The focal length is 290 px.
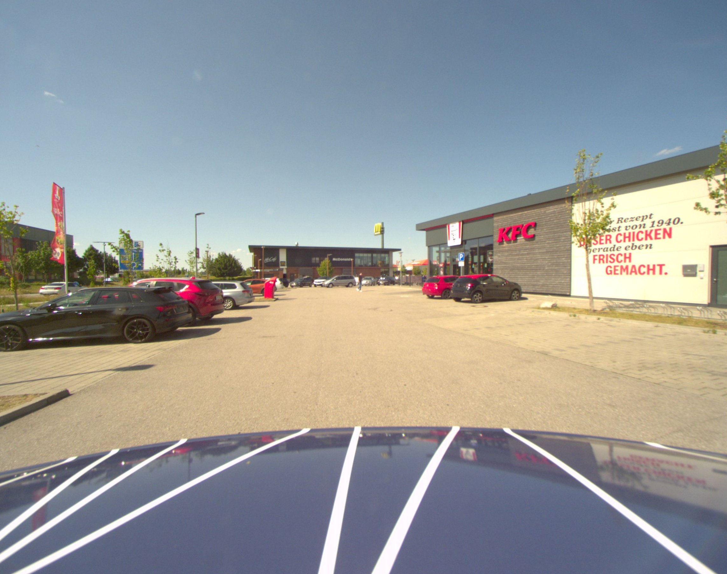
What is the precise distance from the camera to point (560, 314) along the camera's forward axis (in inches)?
424

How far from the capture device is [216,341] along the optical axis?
7.72m

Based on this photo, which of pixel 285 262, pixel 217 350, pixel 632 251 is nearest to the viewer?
pixel 217 350

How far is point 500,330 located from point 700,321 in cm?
586

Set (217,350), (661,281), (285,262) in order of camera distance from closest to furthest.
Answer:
1. (217,350)
2. (661,281)
3. (285,262)

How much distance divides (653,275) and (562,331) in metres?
8.36

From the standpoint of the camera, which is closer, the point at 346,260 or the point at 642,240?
the point at 642,240

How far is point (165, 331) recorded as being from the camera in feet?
23.8

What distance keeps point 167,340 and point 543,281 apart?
18.6 meters

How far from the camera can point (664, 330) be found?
7.78 m

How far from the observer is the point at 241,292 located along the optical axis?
1431 cm

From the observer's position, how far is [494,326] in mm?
9214

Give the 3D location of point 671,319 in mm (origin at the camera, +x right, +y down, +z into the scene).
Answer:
(9695, 1013, 9391)

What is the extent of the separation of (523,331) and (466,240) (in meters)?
16.5

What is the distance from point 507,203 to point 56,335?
2178cm

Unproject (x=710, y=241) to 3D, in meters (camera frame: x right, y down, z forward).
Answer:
(12.91, -1.70, 11.06)

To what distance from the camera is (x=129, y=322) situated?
694 cm

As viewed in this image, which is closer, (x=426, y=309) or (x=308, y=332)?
(x=308, y=332)

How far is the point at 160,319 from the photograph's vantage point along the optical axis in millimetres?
7152

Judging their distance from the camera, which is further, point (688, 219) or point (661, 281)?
point (661, 281)

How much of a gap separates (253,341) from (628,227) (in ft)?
54.4

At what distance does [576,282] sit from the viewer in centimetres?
1565

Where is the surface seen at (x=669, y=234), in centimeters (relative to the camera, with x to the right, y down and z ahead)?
(1251, -214, 1214)
